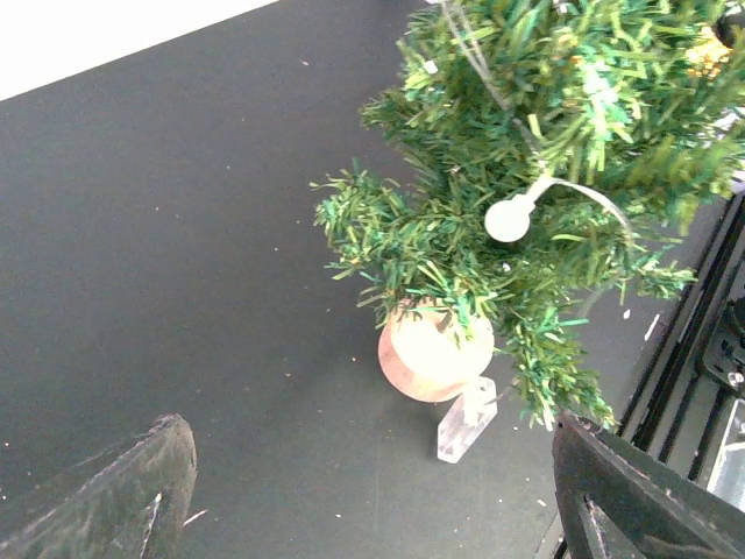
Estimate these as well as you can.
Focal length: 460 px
The white bulb at pixel (508,218) lies roughly 10.7 cm from the fingertips.
